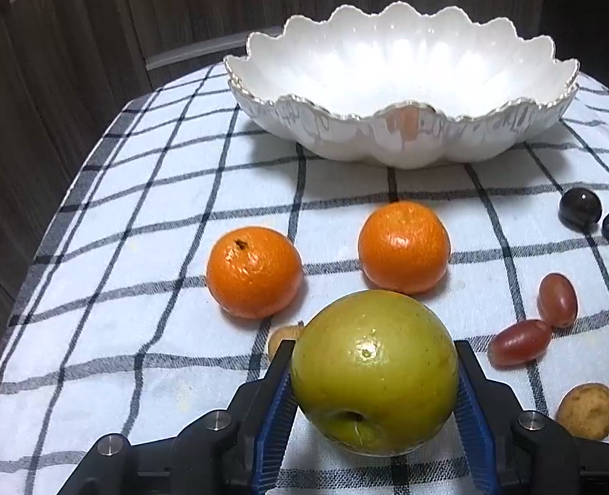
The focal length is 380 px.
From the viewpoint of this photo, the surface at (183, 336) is 18.3 centimetres away.
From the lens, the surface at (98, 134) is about 92.7 centimetres away.
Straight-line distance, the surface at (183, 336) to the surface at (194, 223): 8.5 centimetres.
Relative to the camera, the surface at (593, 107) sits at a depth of 28.4 centimetres.
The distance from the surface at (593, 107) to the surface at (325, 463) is 39.9 centimetres.
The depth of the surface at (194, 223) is 24.3 centimetres.
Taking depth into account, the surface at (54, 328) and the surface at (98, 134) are 92.4 centimetres apart.
